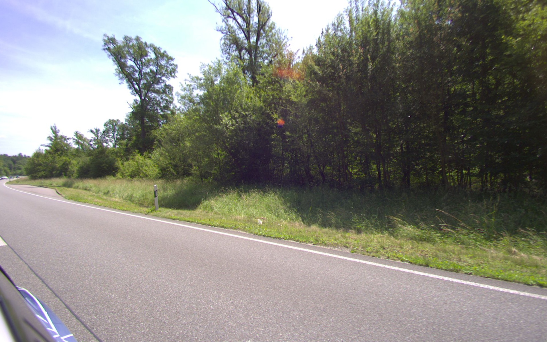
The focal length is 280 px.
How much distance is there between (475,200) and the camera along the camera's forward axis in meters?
7.74

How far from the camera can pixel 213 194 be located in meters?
15.2

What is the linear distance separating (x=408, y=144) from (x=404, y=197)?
287 cm

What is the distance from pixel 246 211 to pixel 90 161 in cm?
5428

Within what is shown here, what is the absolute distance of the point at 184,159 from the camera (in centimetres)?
2643

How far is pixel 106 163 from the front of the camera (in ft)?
161

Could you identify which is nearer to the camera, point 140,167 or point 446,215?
point 446,215

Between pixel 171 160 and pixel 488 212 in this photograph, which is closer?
pixel 488 212

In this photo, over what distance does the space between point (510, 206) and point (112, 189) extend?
89.3ft

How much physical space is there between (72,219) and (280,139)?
395 inches

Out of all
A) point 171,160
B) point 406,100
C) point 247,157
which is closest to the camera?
point 406,100

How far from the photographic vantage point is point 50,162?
2582 inches

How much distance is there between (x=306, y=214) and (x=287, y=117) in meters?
7.97

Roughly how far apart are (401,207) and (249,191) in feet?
25.9

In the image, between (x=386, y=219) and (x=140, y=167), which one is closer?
(x=386, y=219)

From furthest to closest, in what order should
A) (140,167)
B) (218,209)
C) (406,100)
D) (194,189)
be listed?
1. (140,167)
2. (194,189)
3. (218,209)
4. (406,100)

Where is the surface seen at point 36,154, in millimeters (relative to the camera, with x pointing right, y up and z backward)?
(-62286, 4038, -75995)

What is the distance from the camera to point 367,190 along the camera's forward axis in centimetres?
1110

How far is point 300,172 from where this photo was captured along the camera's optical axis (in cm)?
1564

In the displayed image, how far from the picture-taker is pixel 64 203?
52.1 feet

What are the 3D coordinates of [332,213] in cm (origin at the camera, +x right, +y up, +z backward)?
(202, -132, -901)

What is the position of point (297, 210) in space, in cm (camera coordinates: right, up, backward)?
(109, -149, -1081)

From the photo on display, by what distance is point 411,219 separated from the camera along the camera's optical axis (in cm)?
780
